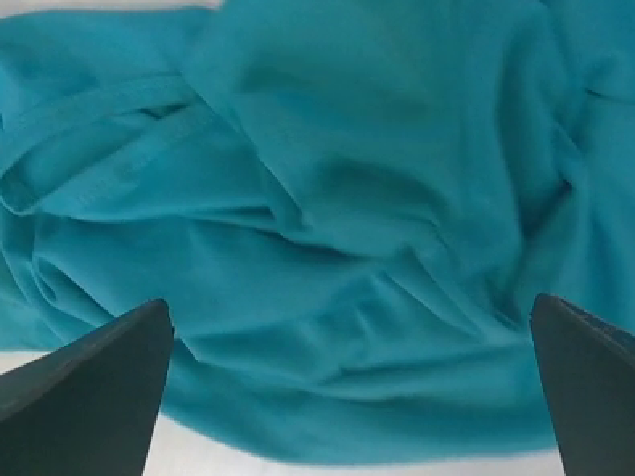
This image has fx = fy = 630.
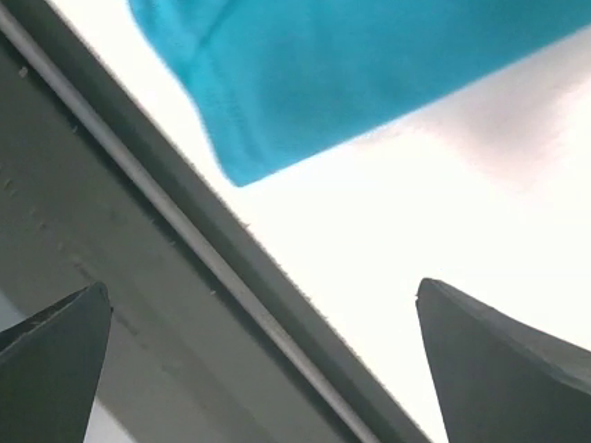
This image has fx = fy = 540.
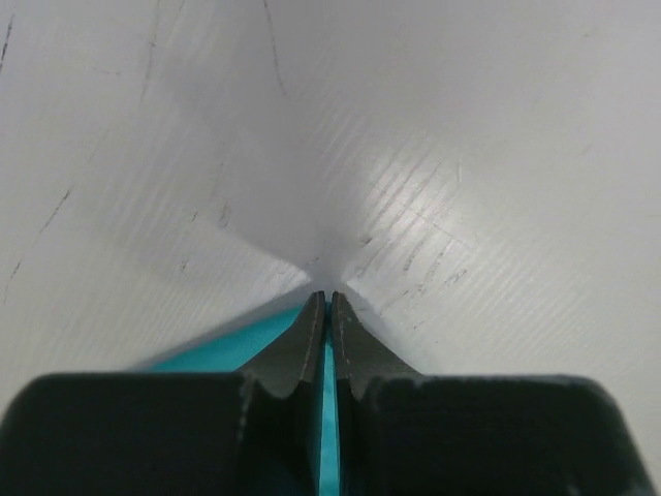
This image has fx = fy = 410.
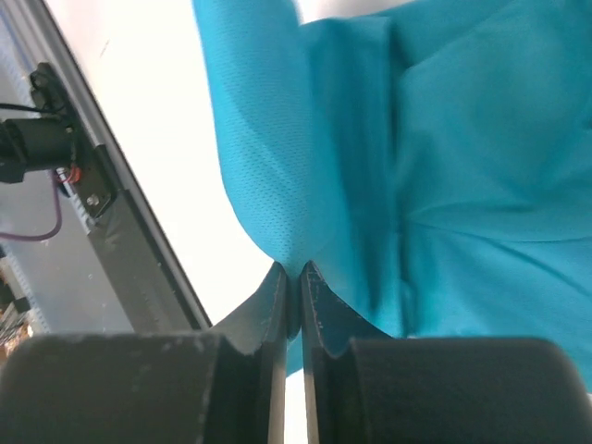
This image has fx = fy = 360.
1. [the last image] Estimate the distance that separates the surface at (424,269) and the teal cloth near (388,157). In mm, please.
74 mm
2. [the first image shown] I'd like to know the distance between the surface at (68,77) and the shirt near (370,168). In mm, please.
155 mm
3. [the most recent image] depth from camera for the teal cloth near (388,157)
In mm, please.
219 mm
